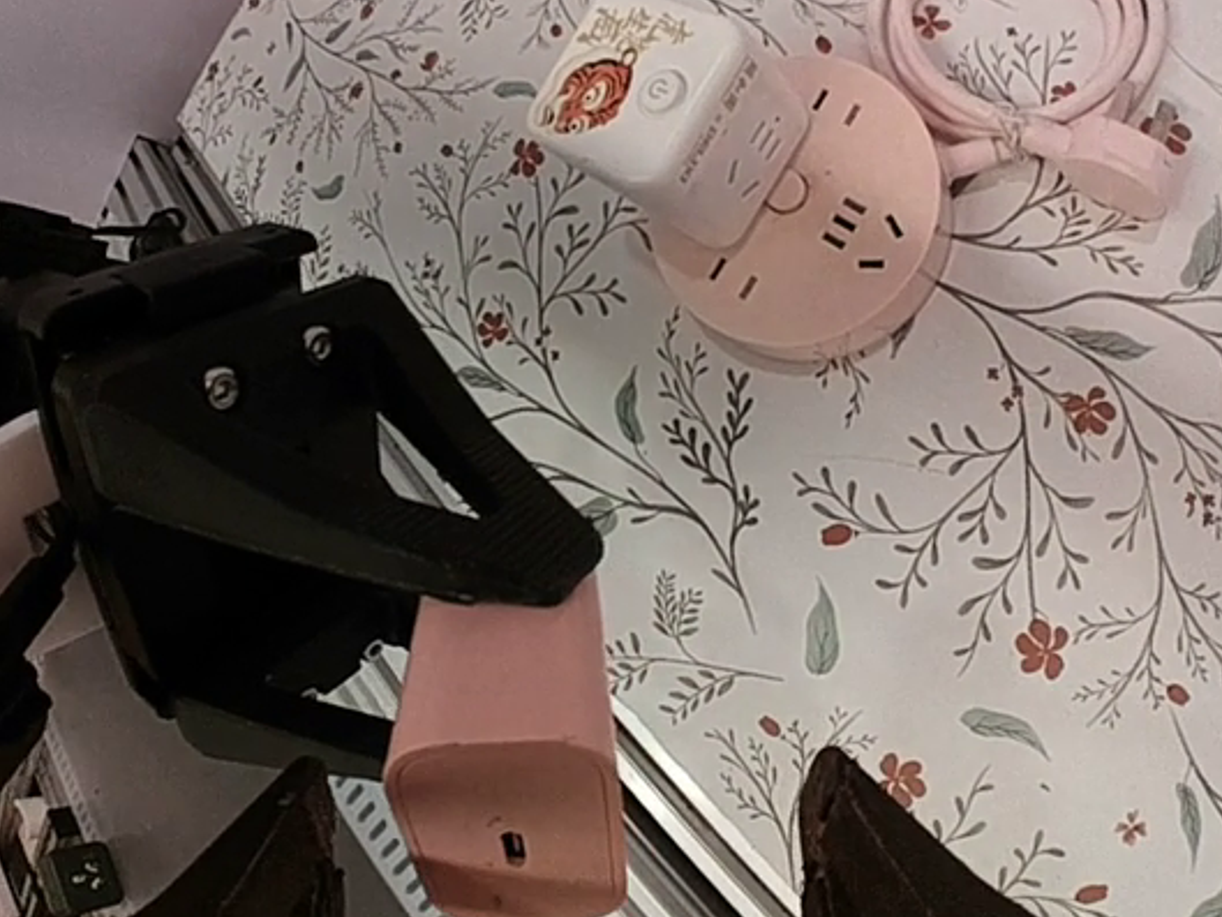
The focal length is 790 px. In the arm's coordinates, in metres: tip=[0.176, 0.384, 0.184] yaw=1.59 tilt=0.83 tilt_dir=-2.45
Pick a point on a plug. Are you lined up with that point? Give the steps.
Plug: at (509, 765)
Going straight down, the gripper lands at: (566, 796)
Offset right in the image ≈ 0.003 m
Offset up in the image ≈ 0.009 m
Image right, in the arm's axes = (cos(yaw), sin(yaw)) = (cos(1.59), sin(1.59)) = (-0.019, 1.000)
Image up, in the arm's axes = (-sin(yaw), cos(yaw)) = (-1.000, -0.019)
Move = offset right * image right + offset up * image up = 0.003 * (-0.019, 1.000) + 0.009 * (-1.000, -0.019) = (-0.009, 0.003) m
Goal = tip + move = (0.176, 0.384) + (-0.009, 0.003) = (0.167, 0.387) m
Distance to move = sqrt((-0.009)^2 + 0.003^2) = 0.009 m
Lined up (within 0.02 m)? 0.009 < 0.02, so yes
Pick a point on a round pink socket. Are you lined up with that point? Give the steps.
Round pink socket: at (809, 222)
Going straight down, the gripper lands at: (566, 796)
Offset right in the image ≈ -0.002 m
Offset up in the image ≈ 0.126 m
Image right, in the arm's axes = (cos(yaw), sin(yaw)) = (cos(1.59), sin(1.59)) = (-0.019, 1.000)
Image up, in the arm's axes = (-sin(yaw), cos(yaw)) = (-1.000, -0.019)
Move = offset right * image right + offset up * image up = -0.002 * (-0.019, 1.000) + 0.126 * (-1.000, -0.019) = (-0.126, -0.004) m
Goal = tip + move = (0.176, 0.384) + (-0.126, -0.004) = (0.050, 0.380) m
Distance to move = sqrt((-0.126)^2 + (-0.004)^2) = 0.126 m
Lined up (within 0.02 m)? 0.126 >= 0.02, so no
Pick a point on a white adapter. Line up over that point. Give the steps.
White adapter: at (652, 91)
Going straight down, the gripper lands at: (566, 796)
Offset right in the image ≈ -0.022 m, after correcting for the viewing angle (in raw pixels, the point is right of the landing spot)
Offset up in the image ≈ 0.147 m
Image right, in the arm's axes = (cos(yaw), sin(yaw)) = (cos(1.59), sin(1.59)) = (-0.019, 1.000)
Image up, in the arm's axes = (-sin(yaw), cos(yaw)) = (-1.000, -0.019)
Move = offset right * image right + offset up * image up = -0.022 * (-0.019, 1.000) + 0.147 * (-1.000, -0.019) = (-0.147, -0.025) m
Goal = tip + move = (0.176, 0.384) + (-0.147, -0.025) = (0.029, 0.359) m
Distance to move = sqrt((-0.147)^2 + (-0.025)^2) = 0.149 m
Already lined up (within 0.02 m)? 0.149 >= 0.02, so no
